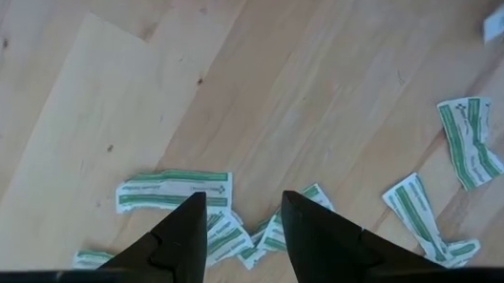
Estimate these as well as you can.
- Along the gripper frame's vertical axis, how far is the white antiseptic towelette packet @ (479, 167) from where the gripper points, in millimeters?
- Go 46 mm down.
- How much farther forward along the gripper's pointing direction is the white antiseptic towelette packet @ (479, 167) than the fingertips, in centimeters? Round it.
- Looks like 14 cm.
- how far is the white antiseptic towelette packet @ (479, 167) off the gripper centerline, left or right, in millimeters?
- That's 210 mm right.
